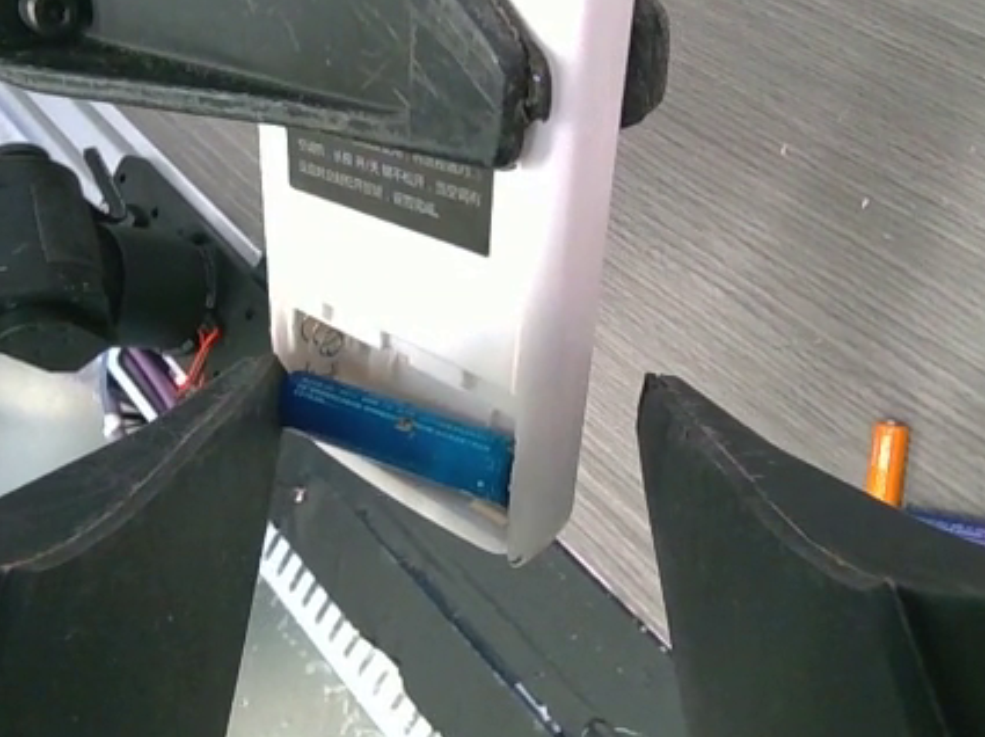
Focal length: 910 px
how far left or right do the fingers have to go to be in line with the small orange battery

Right by 13.5 cm

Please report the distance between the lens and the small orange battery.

28.7 cm

